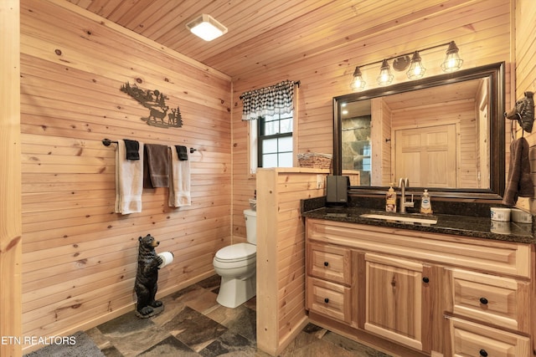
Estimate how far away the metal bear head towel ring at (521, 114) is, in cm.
137.7
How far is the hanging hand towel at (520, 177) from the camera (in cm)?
134.6
